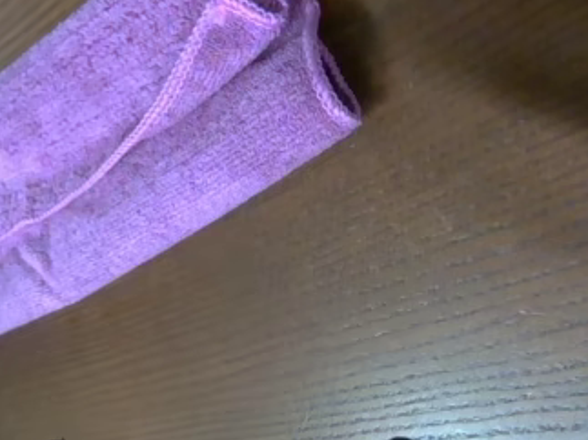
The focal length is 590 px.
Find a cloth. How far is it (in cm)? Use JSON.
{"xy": [175, 99], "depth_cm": 21.2}
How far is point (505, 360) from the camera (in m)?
0.175
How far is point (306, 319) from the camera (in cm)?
21.3
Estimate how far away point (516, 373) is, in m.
0.174
